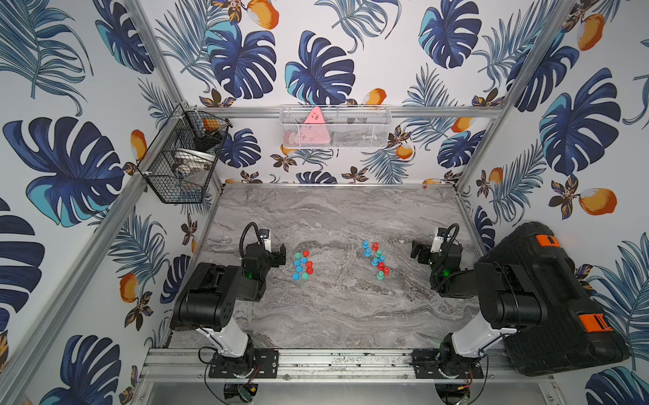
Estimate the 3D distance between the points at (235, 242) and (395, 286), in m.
0.66
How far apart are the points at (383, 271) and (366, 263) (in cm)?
7.2
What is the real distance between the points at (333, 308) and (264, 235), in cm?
34.8
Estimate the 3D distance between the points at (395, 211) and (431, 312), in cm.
45.8
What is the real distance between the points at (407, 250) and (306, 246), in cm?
40.7
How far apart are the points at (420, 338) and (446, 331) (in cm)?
9.0
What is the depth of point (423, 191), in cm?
122.5
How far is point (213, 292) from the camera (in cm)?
54.3
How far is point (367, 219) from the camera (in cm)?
111.9
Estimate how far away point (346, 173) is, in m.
1.24
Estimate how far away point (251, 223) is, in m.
0.73
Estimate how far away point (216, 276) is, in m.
0.56
